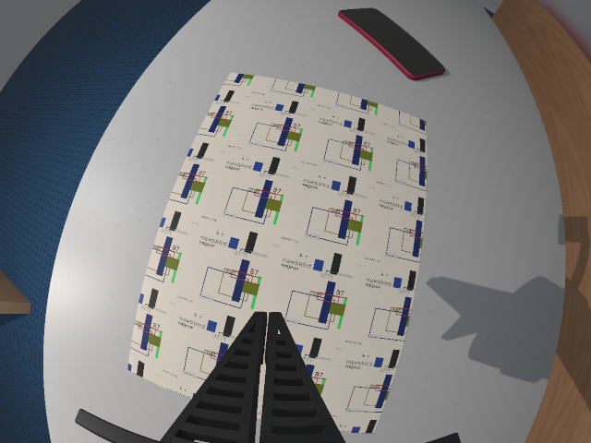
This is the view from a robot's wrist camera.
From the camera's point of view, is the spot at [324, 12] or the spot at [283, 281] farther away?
the spot at [324, 12]

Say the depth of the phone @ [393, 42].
24.0cm

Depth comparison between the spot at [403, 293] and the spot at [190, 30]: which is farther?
the spot at [190, 30]

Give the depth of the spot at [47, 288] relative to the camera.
82.8cm

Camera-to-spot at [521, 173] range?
21.5cm

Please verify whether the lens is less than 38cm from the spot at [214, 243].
yes

